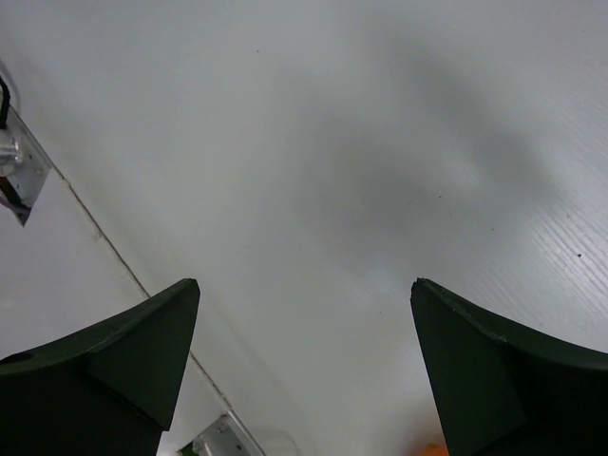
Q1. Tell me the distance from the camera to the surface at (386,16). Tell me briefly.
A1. The camera is 11.8 in from the surface at (386,16).

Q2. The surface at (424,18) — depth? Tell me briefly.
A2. That's 11.3 in.

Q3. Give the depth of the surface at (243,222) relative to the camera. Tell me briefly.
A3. About 15.5 in.

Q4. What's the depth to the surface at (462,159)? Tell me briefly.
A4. That's 11.5 in.

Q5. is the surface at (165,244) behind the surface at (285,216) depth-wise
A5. yes

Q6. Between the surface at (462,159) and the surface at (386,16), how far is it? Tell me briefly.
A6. Just about 5.1 in.

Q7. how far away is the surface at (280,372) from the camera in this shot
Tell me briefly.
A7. Roughly 16.0 in.

